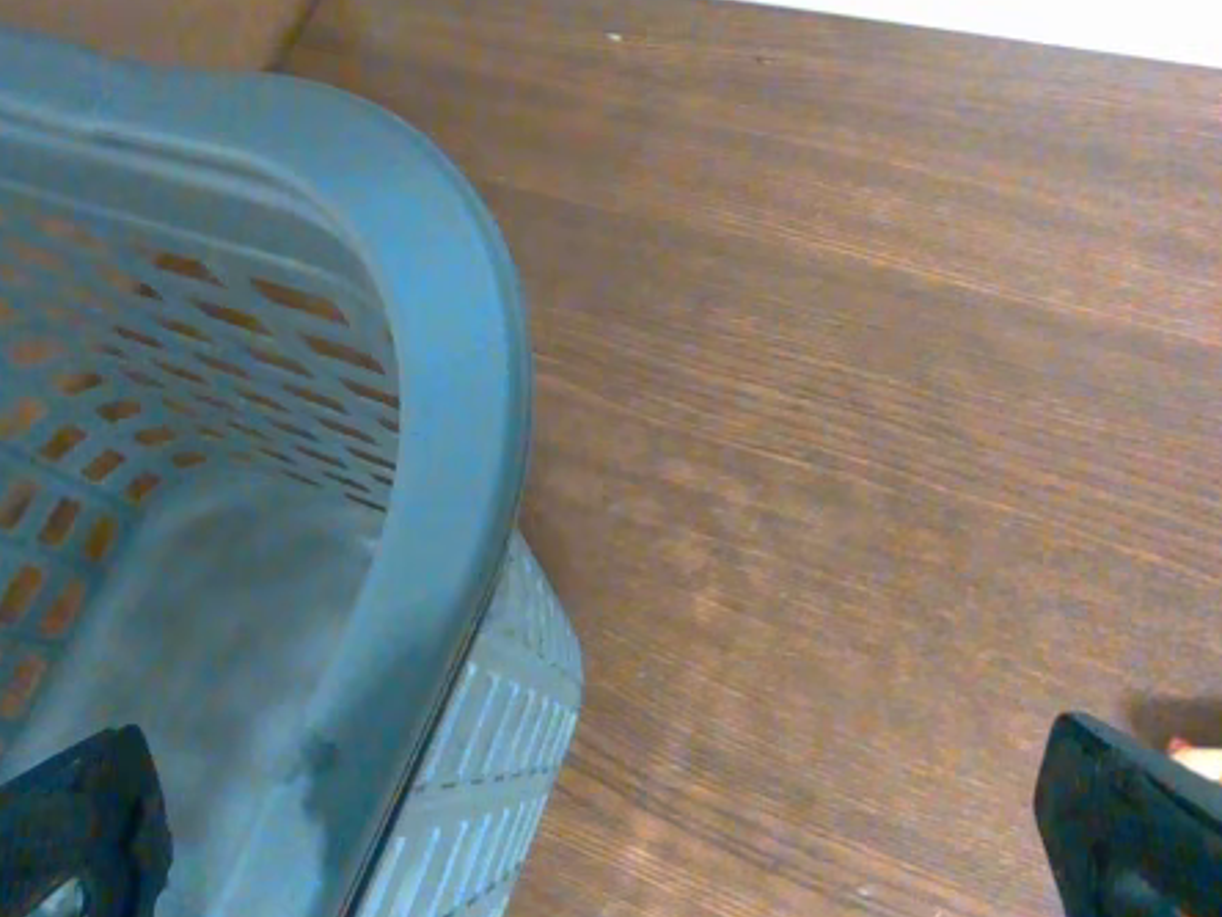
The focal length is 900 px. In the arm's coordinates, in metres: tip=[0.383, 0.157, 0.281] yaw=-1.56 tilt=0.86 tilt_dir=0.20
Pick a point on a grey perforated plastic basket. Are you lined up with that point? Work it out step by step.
Grey perforated plastic basket: at (37, 546)
Where the gripper would land if lowered vertically: (756, 802)
Error right in the picture ≈ -0.284 m
Error up in the picture ≈ 0.094 m
Picture right, in the arm's axes = (cos(yaw), sin(yaw)) = (cos(-1.56), sin(-1.56)) = (0.011, -1.000)
Picture up, in the arm's axes = (-sin(yaw), cos(yaw)) = (1.000, 0.011)
Move = error right · picture right + error up · picture up = -0.284 · (0.011, -1.000) + 0.094 · (1.000, 0.011) = (0.091, 0.285) m
Target = tip + move = (0.383, 0.157) + (0.091, 0.285) = (0.474, 0.442) m
Length of the move = √(0.091² + 0.285²) = 0.299 m
Lined up (within 0.02 m)? 0.299 ≥ 0.02, so no
